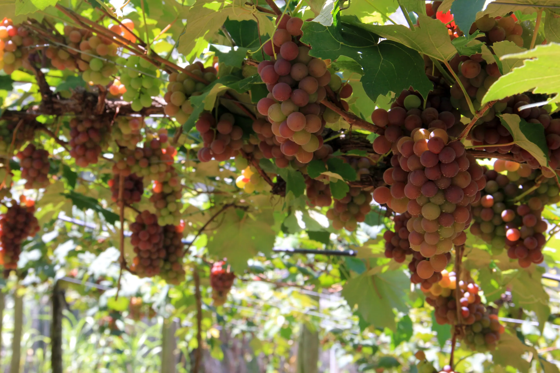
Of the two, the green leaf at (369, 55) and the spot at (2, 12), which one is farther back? the spot at (2, 12)
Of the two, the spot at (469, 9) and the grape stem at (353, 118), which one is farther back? the grape stem at (353, 118)
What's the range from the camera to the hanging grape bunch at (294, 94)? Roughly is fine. 620 millimeters
